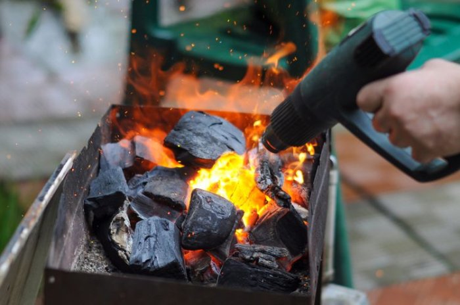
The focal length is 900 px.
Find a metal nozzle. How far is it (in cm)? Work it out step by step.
Position in the image: (292, 125)
Endpoints: (263, 145), (311, 112)
Apparent span = √((311 − 263)² + (145 − 112)²) = 58 px
Actual span ≈ 6.5 cm
Distance = focal length × actual span / apparent span = 900 × 6.5 / 58 = 100.9 cm
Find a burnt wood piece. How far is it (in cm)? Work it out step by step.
Position in the image: (255, 277)
Endpoints: (220, 271), (299, 283)
Apparent span = √((299 − 220)² + (283 − 271)²) = 80 px
Actual span ≈ 8.5 cm
Distance = focal length × actual span / apparent span = 900 × 8.5 / 80 = 95.6 cm
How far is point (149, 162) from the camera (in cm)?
112.3
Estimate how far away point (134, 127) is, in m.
1.171
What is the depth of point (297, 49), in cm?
144.5
